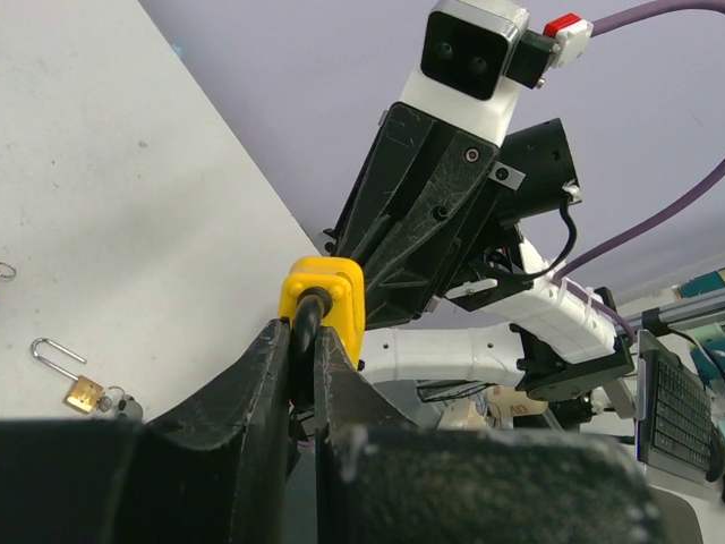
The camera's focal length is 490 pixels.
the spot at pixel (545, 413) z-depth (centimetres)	125.4
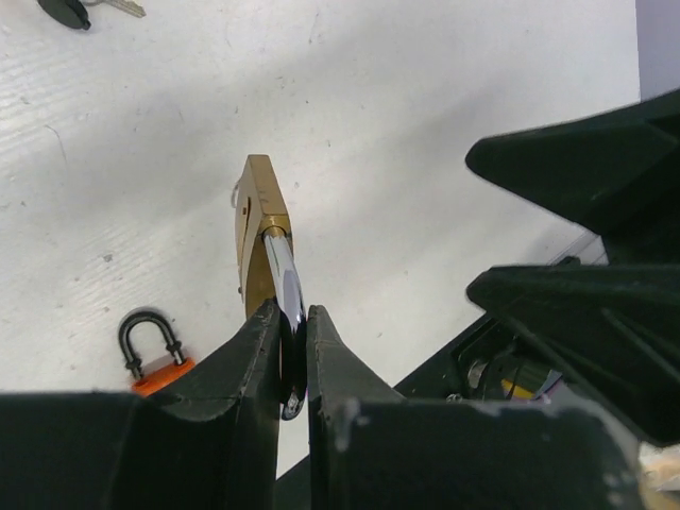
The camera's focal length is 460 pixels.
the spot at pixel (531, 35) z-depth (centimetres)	42.1
